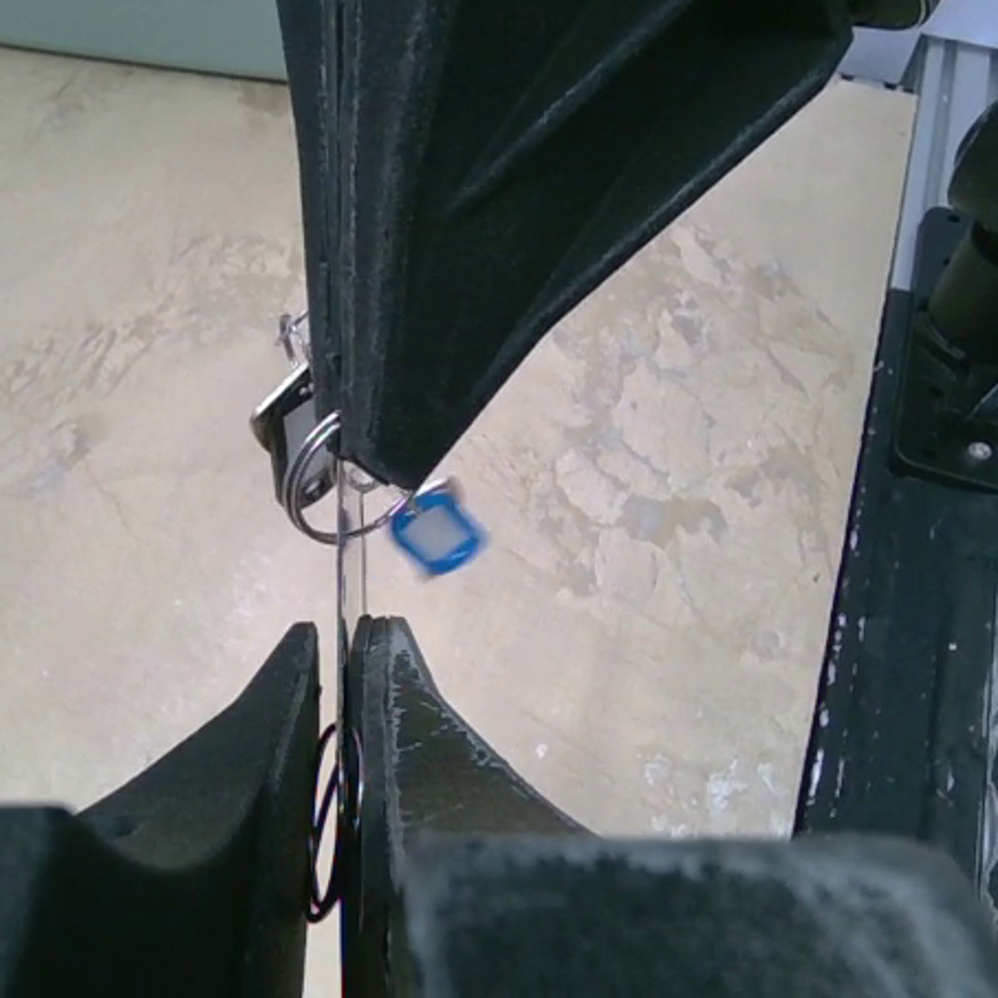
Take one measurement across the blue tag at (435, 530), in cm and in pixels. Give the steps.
Real size ≈ 3.1 cm
Opposite edges: (403, 550), (463, 514)
Size in pixels = sqrt((463 - 403)^2 + (550 - 514)^2) = 70 px
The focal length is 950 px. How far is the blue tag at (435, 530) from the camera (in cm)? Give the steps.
Depth = focal length * real size / size in pixels = 950 * 3.1 / 70 = 42.1 cm
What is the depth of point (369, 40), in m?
0.10
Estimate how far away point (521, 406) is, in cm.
47.2
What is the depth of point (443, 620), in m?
0.40
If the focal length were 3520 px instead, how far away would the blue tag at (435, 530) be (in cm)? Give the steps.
Depth = focal length * real size / size in pixels = 3520 * 3.1 / 70 = 155.9 cm
